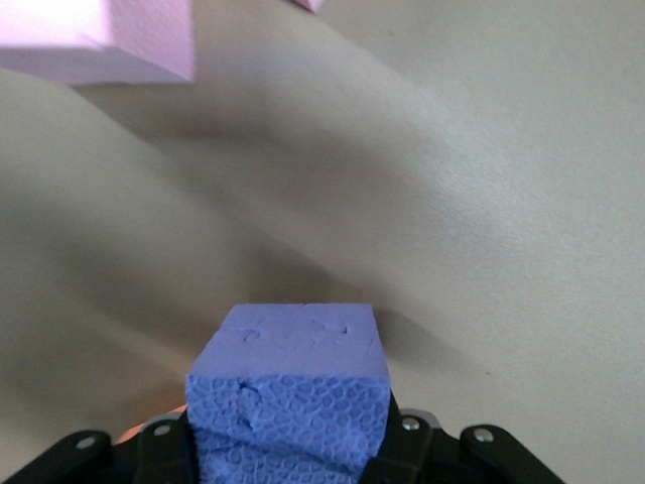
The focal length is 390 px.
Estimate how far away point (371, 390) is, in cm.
10.6
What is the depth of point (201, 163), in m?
0.182
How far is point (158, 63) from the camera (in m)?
0.144
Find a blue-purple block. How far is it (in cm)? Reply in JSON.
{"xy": [287, 387], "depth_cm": 10.8}
